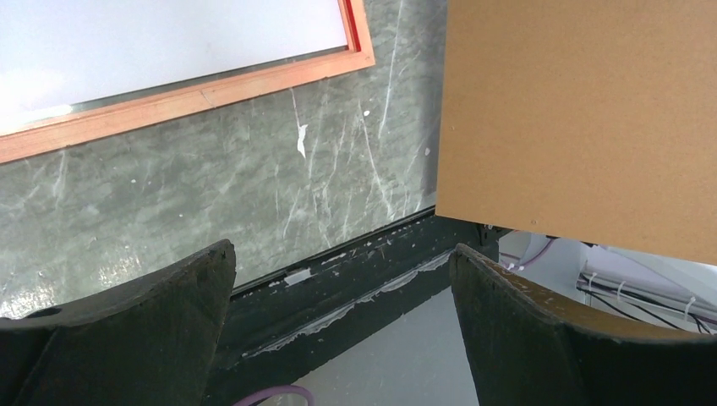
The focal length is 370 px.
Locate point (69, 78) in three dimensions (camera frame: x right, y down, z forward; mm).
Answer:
(-199, -88, 249)

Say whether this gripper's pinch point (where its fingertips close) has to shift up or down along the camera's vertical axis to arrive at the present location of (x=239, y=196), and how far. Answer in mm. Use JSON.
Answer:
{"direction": "up", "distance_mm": 25}

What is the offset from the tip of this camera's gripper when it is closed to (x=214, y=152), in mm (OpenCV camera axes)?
(-117, -63, 164)

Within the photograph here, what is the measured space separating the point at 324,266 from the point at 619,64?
330 mm

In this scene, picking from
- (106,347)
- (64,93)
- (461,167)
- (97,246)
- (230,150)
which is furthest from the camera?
(461,167)

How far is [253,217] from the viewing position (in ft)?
1.13

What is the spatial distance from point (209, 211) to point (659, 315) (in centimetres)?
83.6

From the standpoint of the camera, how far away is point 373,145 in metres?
0.41

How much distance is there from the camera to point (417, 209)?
0.47 meters

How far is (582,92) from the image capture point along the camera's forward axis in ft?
1.06

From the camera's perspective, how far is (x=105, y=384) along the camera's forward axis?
0.237ft

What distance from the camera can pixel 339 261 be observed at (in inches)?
16.11

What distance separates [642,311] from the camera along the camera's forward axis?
0.72 m

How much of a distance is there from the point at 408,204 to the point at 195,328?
370 millimetres

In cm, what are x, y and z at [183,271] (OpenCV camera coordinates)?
(-5.0, 1.9, 10.6)

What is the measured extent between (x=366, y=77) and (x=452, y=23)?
0.10 metres

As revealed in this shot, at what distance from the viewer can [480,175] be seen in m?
0.40

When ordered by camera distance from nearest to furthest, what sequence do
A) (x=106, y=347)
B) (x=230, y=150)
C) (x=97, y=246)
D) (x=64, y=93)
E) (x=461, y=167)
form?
(x=106, y=347)
(x=64, y=93)
(x=97, y=246)
(x=230, y=150)
(x=461, y=167)

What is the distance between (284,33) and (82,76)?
0.531 ft

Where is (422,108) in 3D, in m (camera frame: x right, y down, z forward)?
(0.080, -0.119, 0.449)

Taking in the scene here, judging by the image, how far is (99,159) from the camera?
10.48 inches

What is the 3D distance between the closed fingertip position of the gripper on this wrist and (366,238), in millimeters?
281

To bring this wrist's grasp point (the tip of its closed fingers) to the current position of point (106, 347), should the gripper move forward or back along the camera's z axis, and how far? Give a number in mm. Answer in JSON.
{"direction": "back", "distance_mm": 77}

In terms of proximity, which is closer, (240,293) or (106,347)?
(106,347)

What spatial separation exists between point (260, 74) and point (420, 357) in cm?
42.1

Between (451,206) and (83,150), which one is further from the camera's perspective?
(451,206)

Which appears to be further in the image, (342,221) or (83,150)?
(342,221)
